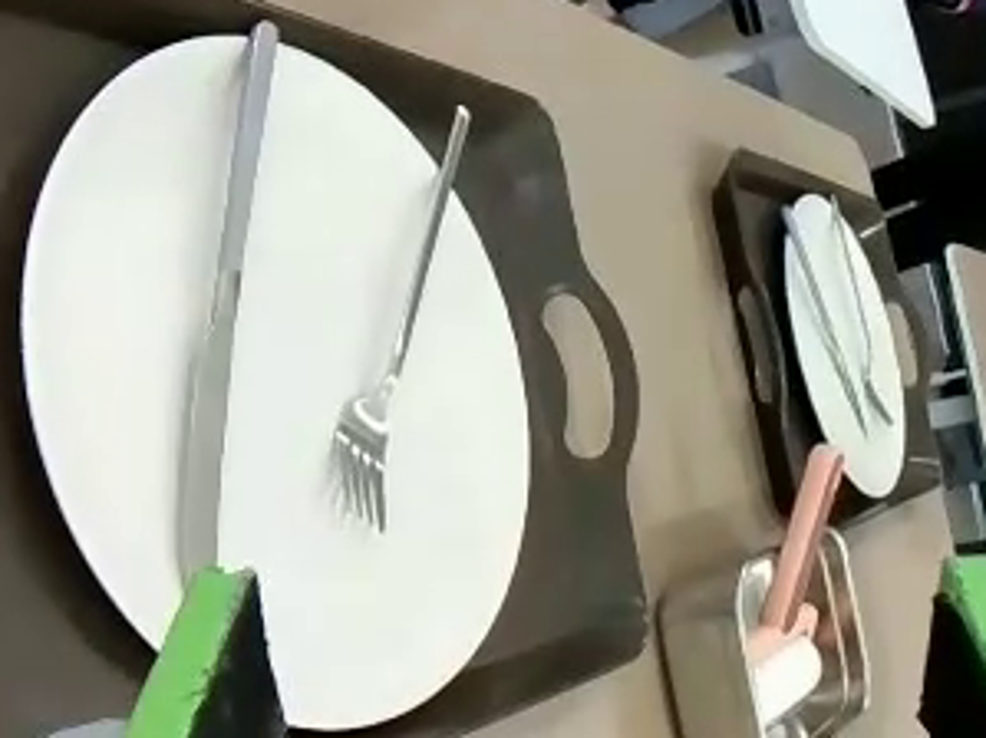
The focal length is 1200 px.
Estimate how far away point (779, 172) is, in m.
0.953
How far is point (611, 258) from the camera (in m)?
0.695
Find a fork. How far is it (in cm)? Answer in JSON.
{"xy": [364, 423], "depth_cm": 45.2}
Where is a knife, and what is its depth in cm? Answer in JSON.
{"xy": [215, 344], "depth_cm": 39.3}
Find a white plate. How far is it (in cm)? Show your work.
Location: (855, 301)
Edges: (812, 195), (876, 495)
Apparent size = sqrt((876 - 812)^2 + (495 - 195)^2) = 307 px
Real size ≈ 25.8 cm
Depth = focal length * real size / apparent size = 1200 * 25.8 / 307 = 100.8 cm
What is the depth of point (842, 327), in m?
1.033
